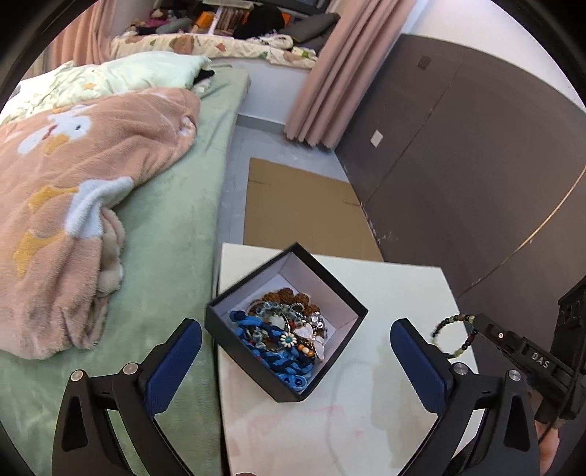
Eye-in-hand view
distance between the box located at (256,359) and the surface at (210,296): 11 cm
the box located at (256,359) depth from viewpoint: 15 cm
closer one (the surface at (351,326), the surface at (283,74)): the surface at (351,326)
